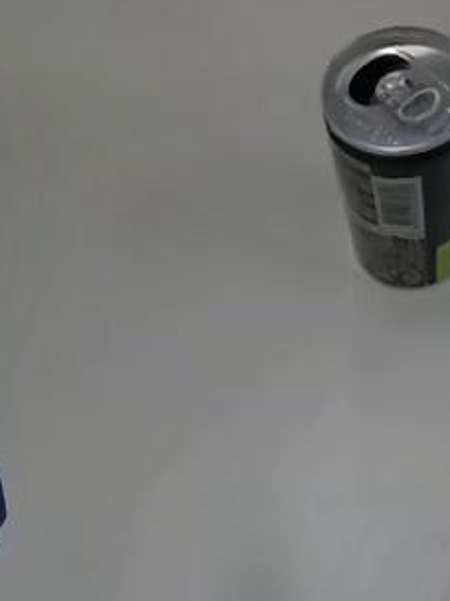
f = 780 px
What distance separates the can at [403, 159] from the camera? Measure in cm. Round it.
Answer: Looking through the camera, the can at [403, 159] is about 24 centimetres away.
Range to pixel [115, 139]? Measure in cm. Round it.
Answer: The estimated depth of pixel [115, 139] from the camera is 40 centimetres.
Would you say pixel [411, 457] or pixel [206, 38] is farther from the camera?
Answer: Comparing pixel [411, 457] with pixel [206, 38], the object at greater depth is pixel [206, 38].
